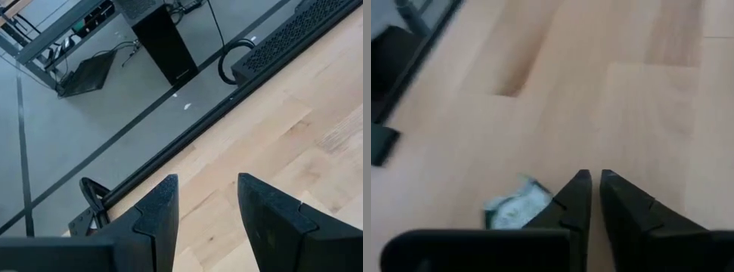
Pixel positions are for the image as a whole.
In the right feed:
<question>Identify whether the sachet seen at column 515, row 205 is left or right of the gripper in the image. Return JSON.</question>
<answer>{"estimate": "left"}</answer>
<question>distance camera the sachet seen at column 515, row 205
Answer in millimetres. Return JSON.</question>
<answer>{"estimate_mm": 109}</answer>
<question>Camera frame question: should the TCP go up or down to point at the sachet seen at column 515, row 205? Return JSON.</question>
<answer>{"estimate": "down"}</answer>
